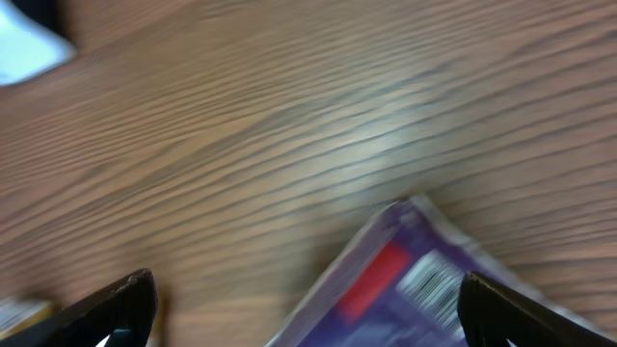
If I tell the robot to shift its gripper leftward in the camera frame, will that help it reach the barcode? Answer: no
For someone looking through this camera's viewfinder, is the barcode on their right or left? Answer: right
